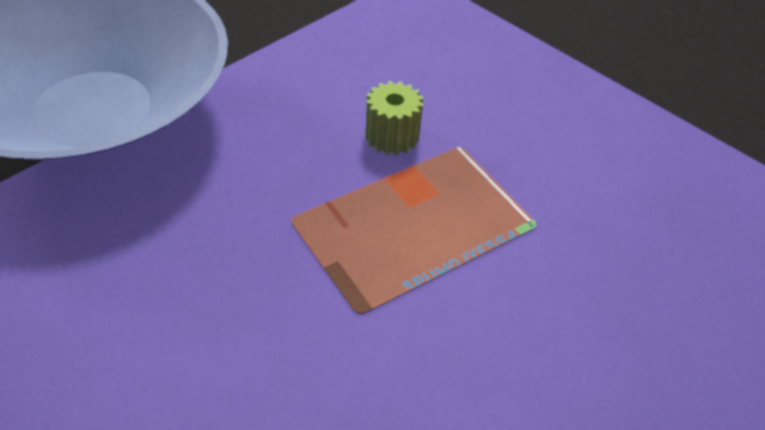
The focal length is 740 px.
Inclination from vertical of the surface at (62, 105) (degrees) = 90
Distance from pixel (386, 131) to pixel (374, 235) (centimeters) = 4.9
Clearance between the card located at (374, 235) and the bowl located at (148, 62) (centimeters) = 5.8
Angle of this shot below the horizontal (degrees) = 49
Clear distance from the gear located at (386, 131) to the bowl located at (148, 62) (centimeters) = 6.1
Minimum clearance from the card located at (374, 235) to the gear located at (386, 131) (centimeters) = 0.8
